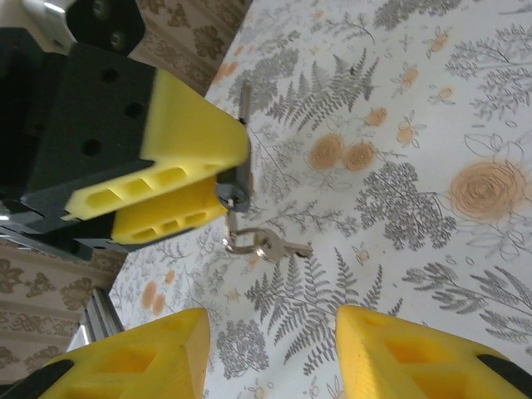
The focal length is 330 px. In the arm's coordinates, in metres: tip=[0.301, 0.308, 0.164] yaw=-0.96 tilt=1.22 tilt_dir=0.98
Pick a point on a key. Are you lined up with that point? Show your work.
Key: pixel (232, 219)
Going straight down, the gripper lands at: (456, 371)
Error right in the image ≈ -0.033 m
Error up in the image ≈ 0.055 m
Image right, in the arm's axes = (cos(yaw), sin(yaw)) = (cos(-0.96), sin(-0.96)) = (0.574, -0.819)
Image up, in the arm's axes = (-sin(yaw), cos(yaw)) = (0.819, 0.574)
Move = error right × image right + error up × image up = -0.033 × (0.574, -0.819) + 0.055 × (0.819, 0.574) = (0.026, 0.059) m
New position = tip + move = (0.301, 0.308) + (0.026, 0.059) = (0.327, 0.367) m
Length of the move = √(0.026² + 0.059²) = 0.064 m
Lined up (within 0.02 m)? 0.064 ≥ 0.02, so no
